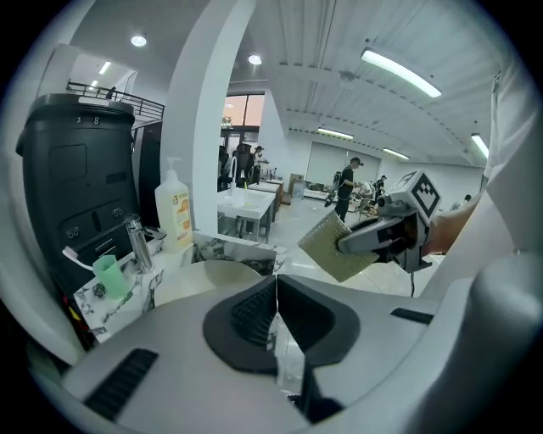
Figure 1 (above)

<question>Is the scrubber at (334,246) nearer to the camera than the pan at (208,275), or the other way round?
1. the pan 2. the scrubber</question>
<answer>2</answer>
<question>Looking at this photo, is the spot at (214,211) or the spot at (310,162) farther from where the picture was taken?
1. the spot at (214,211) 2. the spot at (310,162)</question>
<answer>2</answer>
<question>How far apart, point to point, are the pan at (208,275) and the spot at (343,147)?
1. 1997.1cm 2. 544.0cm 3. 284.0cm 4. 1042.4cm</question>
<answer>2</answer>
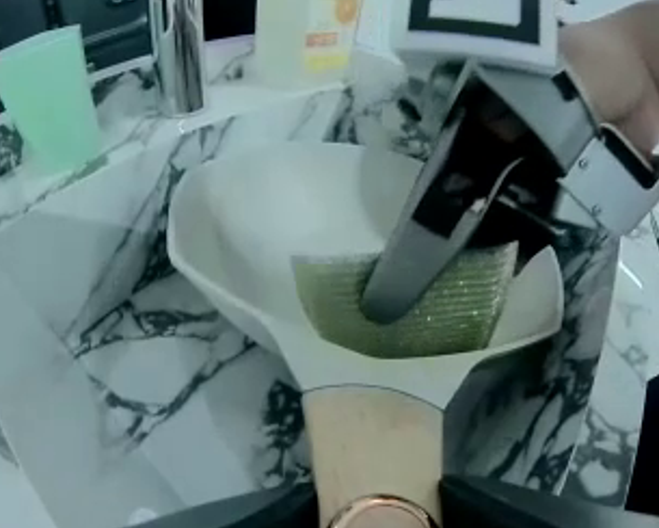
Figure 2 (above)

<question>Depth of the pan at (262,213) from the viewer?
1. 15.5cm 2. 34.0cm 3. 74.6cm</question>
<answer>2</answer>
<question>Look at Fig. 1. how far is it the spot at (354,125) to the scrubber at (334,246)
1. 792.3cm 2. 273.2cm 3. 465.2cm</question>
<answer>3</answer>
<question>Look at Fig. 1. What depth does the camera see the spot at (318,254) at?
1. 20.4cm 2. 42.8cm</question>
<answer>1</answer>
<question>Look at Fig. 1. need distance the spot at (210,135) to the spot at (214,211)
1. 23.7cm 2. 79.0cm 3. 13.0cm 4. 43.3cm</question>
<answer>4</answer>
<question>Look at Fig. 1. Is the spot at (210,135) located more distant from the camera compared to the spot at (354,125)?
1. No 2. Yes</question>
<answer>1</answer>
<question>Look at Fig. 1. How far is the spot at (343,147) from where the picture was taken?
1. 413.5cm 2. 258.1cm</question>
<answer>1</answer>
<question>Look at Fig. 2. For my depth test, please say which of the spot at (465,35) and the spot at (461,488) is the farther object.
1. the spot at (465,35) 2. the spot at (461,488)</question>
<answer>1</answer>
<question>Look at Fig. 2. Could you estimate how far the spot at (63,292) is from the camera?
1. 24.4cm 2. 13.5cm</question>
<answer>1</answer>
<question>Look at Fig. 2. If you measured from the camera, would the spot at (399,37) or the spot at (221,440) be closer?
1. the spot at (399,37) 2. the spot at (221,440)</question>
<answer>1</answer>
